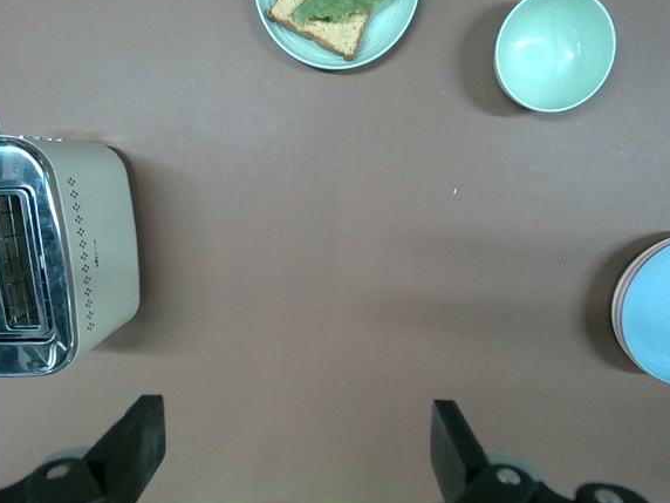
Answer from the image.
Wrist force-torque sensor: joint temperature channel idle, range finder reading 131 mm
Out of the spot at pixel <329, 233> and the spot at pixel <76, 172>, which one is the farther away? The spot at pixel <329, 233>.
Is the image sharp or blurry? Mostly sharp
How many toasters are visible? One
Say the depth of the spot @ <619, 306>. ~58.6 centimetres.
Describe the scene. A camera looks down on a plain grey-brown surface, with dark gripper fingers at the bottom edge. A cream and chrome toaster sits on the left, and a pale green plate holding bread with lettuce is at the top. There is an empty mint green bowl at the upper right and a stack of round dishes with a blue top at the right edge.
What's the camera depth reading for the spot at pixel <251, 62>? ~57.4 centimetres.
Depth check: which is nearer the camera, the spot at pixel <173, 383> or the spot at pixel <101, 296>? The spot at pixel <101, 296>.
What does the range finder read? 131 mm
